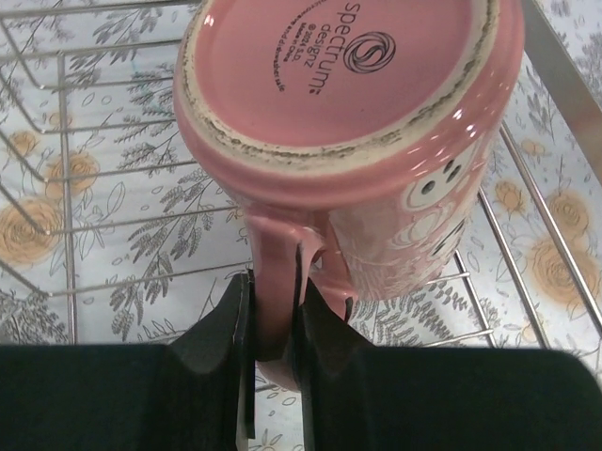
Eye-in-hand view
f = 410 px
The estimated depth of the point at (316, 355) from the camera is 7 centimetres.
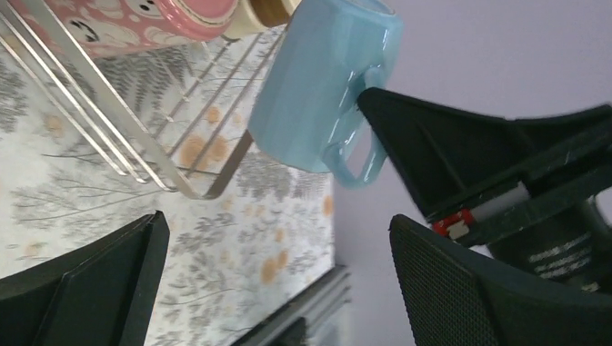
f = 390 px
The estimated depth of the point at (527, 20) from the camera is 65 centimetres.
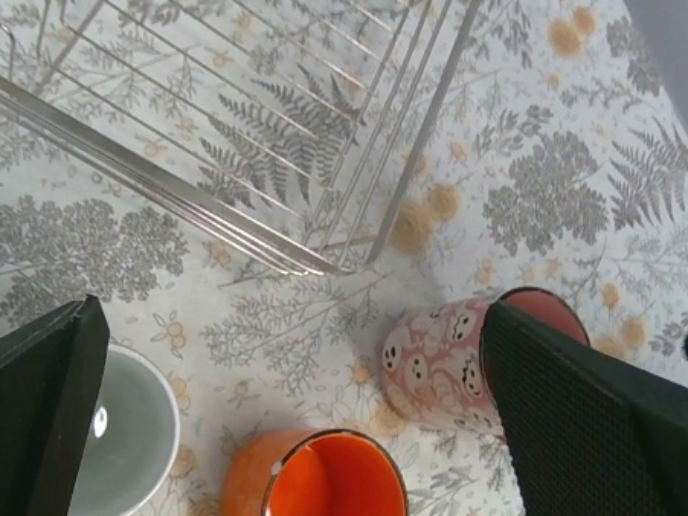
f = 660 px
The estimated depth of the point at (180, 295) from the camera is 42 centimetres.
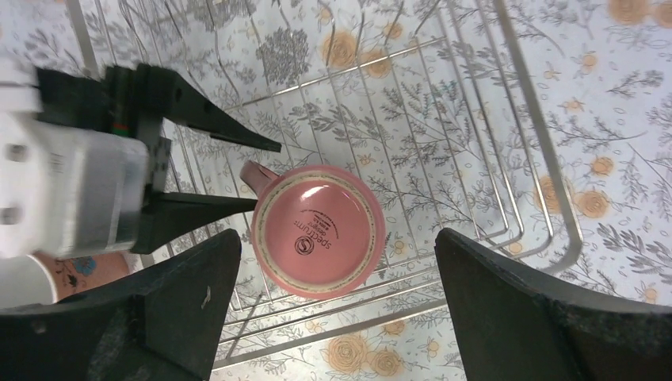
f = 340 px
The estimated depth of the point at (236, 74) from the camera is 36 centimetres.
